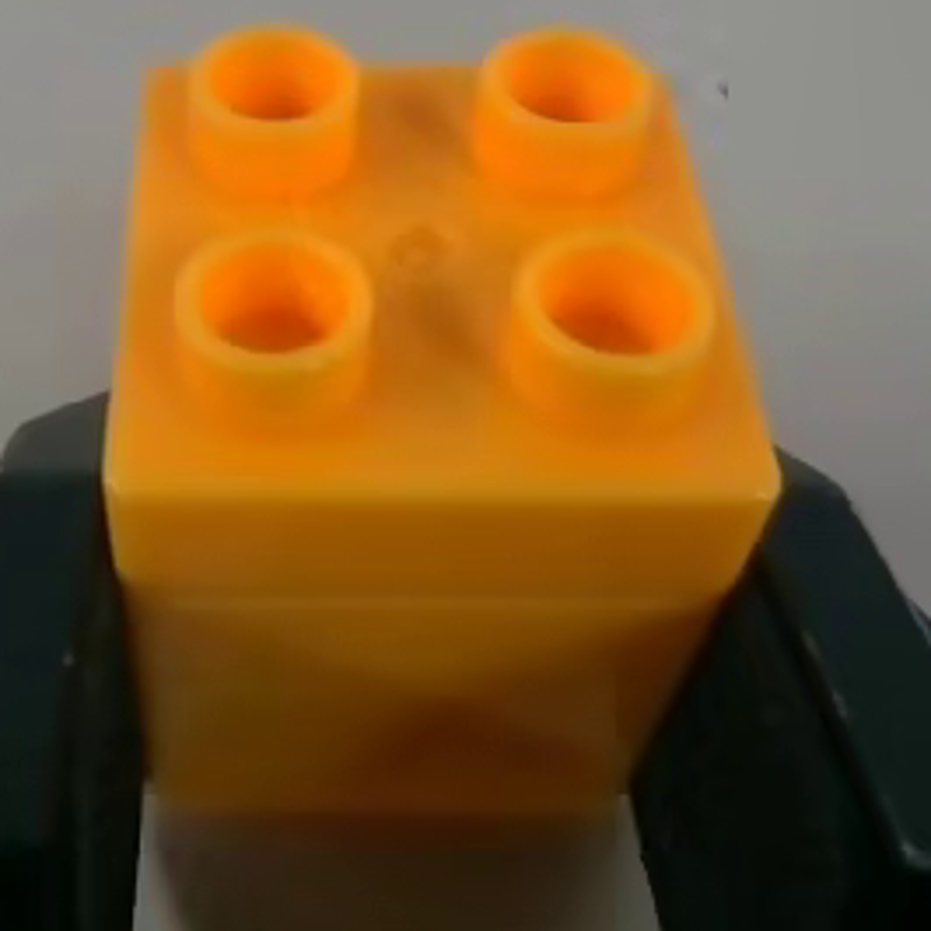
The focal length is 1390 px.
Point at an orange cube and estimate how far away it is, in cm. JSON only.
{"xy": [428, 428], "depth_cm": 6.7}
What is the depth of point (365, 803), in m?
0.085
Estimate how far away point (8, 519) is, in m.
0.070
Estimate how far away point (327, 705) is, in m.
0.078
